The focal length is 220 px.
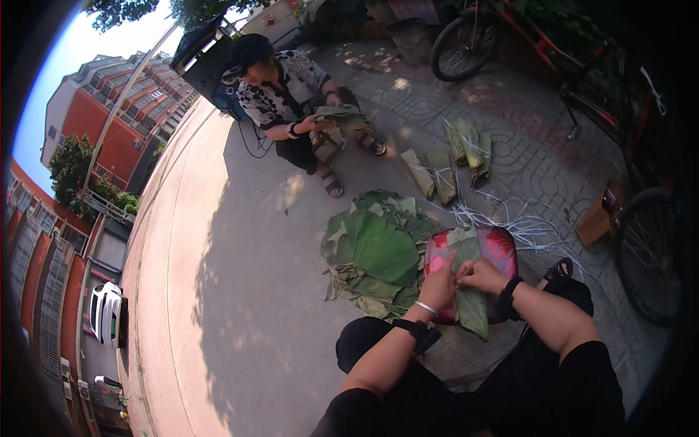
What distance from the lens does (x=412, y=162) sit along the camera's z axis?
1.095 meters

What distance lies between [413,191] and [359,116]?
1.703 ft

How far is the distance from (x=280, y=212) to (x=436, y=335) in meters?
1.319

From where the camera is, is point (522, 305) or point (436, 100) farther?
point (436, 100)

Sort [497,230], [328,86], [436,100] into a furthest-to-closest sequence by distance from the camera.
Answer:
[436,100]
[328,86]
[497,230]

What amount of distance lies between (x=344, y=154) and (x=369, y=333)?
1.199 meters

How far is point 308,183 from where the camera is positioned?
1502 mm

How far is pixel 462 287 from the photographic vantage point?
1.586 ft

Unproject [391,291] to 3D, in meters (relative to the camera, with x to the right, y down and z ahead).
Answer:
(0.172, 0.258, 0.820)

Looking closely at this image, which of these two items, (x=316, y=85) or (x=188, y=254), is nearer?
(x=316, y=85)

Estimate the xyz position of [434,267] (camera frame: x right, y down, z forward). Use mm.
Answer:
(243, 118, 577)

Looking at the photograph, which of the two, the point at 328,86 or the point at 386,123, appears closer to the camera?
the point at 328,86

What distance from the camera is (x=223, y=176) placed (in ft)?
7.670

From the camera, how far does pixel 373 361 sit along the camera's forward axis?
359mm

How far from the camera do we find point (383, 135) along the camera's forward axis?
1.310 metres

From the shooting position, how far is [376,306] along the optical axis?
86.5cm

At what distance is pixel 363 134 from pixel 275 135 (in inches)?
24.12

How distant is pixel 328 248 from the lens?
1088 mm

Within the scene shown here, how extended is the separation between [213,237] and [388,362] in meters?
2.047

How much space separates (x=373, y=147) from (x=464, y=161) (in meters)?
0.592

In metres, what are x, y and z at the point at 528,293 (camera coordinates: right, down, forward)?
(0.372, 0.140, 0.326)

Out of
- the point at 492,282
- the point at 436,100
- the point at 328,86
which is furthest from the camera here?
the point at 436,100

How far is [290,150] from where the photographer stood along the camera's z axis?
1042 millimetres
